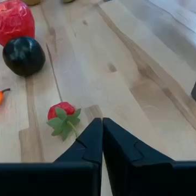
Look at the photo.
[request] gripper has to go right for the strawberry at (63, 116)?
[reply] no
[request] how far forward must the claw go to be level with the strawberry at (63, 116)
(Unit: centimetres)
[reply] 6.7 cm
